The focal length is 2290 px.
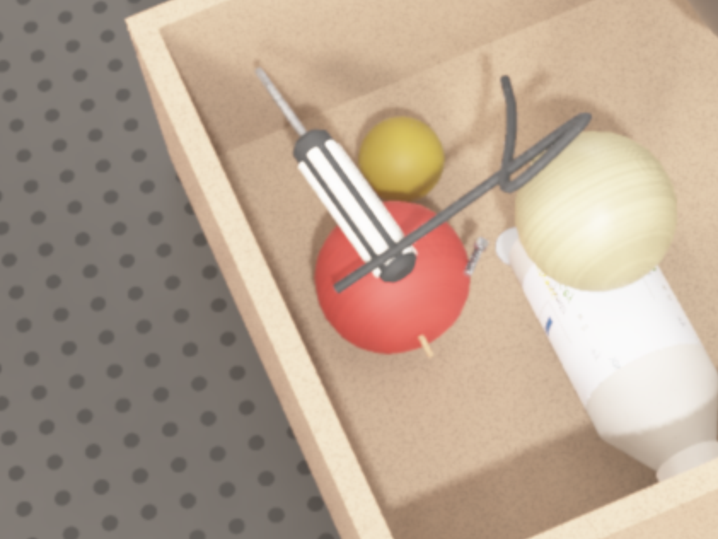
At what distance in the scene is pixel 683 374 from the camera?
958 mm

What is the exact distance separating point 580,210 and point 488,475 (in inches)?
5.59

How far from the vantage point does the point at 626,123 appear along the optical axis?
1078mm

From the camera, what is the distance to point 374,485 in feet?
3.30

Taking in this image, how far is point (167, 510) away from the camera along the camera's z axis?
101.2 centimetres

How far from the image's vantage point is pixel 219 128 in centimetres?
107.1

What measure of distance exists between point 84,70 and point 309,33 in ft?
0.47

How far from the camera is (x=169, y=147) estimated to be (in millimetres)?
1067

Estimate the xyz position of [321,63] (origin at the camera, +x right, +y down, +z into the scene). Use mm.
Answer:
(-17, -95, 1061)

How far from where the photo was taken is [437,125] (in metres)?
1.09

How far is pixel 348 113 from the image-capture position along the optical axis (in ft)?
3.59

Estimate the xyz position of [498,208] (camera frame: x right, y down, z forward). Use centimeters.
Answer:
(6.5, -2.8, 106.3)

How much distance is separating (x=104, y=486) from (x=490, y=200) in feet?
0.73

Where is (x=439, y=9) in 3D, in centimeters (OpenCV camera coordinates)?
(3.7, -12.0, 106.3)

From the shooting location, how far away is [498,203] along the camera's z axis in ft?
3.49
